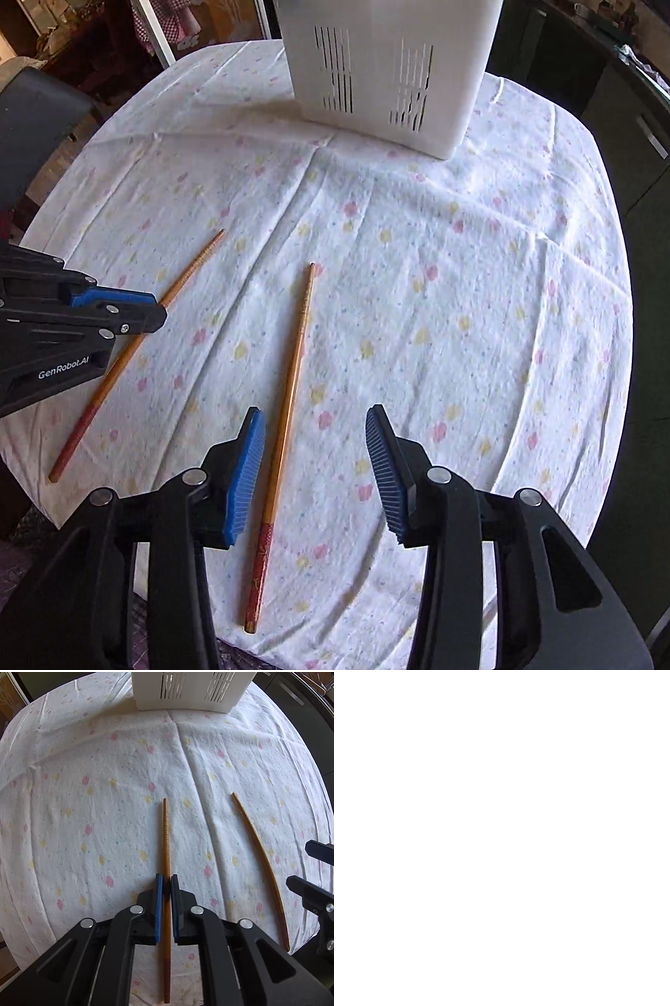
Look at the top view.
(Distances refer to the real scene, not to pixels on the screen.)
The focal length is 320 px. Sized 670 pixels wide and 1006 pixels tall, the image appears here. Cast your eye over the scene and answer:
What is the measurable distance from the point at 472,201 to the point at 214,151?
0.207 meters

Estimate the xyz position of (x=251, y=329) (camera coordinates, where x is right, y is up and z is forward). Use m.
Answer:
(-0.047, 0.003, 0.176)

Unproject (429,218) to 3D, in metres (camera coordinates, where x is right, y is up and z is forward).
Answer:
(0.063, 0.076, 0.193)

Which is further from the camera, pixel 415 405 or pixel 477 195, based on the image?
pixel 477 195

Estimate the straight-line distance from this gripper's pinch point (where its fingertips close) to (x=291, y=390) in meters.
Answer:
0.039

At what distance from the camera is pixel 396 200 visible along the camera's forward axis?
196mm

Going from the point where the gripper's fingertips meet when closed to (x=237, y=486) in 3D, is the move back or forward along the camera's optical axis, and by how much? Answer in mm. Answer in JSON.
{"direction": "back", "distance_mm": 54}

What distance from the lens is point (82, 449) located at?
0.516ft

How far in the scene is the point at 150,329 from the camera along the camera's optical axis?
169 millimetres

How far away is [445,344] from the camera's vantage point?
6.70 inches

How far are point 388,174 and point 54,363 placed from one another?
21.4 centimetres

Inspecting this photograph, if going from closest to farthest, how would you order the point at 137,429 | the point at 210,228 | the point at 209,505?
1. the point at 209,505
2. the point at 137,429
3. the point at 210,228

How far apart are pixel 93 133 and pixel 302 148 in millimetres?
2437

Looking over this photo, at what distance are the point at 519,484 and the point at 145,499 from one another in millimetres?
180

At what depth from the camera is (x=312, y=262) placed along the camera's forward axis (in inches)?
7.24

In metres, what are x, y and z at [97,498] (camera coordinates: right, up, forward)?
(-0.061, -0.043, 0.057)

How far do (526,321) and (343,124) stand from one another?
0.201 metres

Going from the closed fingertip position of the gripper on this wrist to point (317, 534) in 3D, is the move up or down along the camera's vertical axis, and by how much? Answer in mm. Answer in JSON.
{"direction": "down", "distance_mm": 66}

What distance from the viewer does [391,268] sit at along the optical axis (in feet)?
0.603

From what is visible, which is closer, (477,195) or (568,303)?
(568,303)

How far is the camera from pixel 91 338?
98 mm

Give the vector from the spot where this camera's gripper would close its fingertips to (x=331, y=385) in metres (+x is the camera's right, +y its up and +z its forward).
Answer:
(0.007, 0.012, 0.038)

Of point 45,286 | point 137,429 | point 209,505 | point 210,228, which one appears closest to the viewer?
point 209,505

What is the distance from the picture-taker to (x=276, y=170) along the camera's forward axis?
0.208 m

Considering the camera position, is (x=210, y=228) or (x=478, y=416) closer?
(x=478, y=416)

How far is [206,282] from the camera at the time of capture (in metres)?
0.187

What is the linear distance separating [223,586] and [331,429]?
0.119 m
